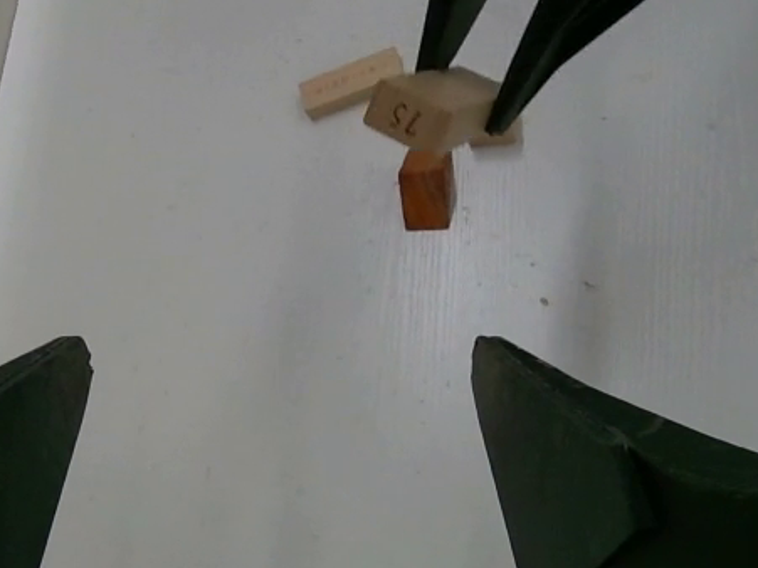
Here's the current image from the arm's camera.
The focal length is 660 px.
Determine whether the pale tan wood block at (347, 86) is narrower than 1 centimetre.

No

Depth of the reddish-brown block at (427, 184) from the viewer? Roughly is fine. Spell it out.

Forty-two centimetres

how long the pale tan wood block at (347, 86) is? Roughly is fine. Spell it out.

Eight centimetres

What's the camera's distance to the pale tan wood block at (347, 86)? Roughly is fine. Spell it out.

Forty-seven centimetres

